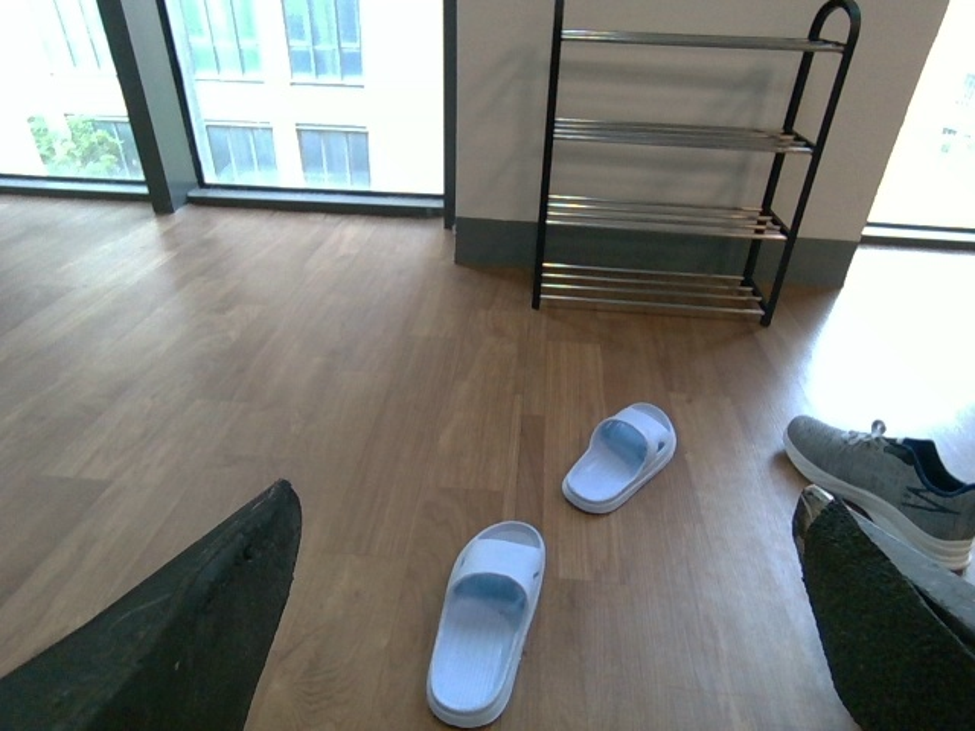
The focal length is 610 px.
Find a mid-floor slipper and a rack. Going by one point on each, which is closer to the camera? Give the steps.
Mid-floor slipper: pixel (495, 577), depth ≈ 64.7 cm
Rack: pixel (559, 282), depth ≈ 140.2 cm
Compare the depths: 64.7 < 140.2
Closer: mid-floor slipper
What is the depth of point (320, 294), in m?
1.338
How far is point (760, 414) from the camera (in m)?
0.969
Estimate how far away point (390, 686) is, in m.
0.607
